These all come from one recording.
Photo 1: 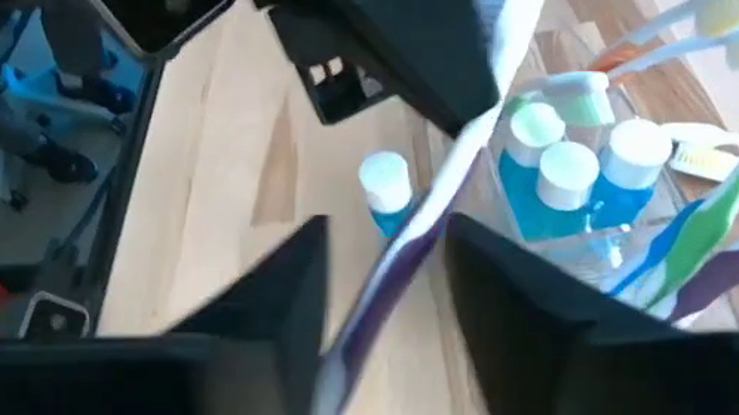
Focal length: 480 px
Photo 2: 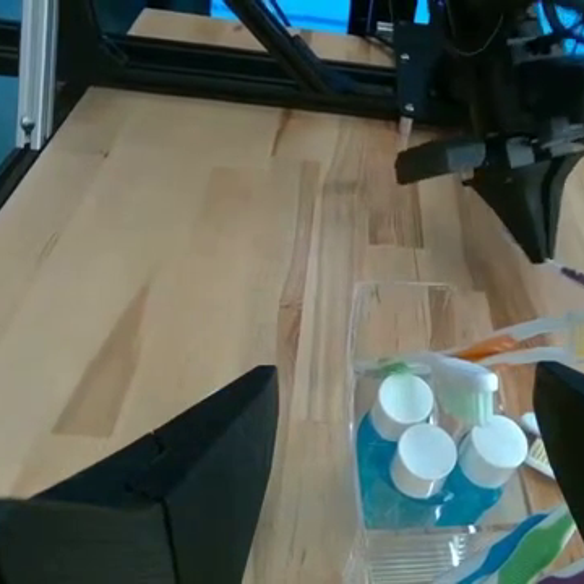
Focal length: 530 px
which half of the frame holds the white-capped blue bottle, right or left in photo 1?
right

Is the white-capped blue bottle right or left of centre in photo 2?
right

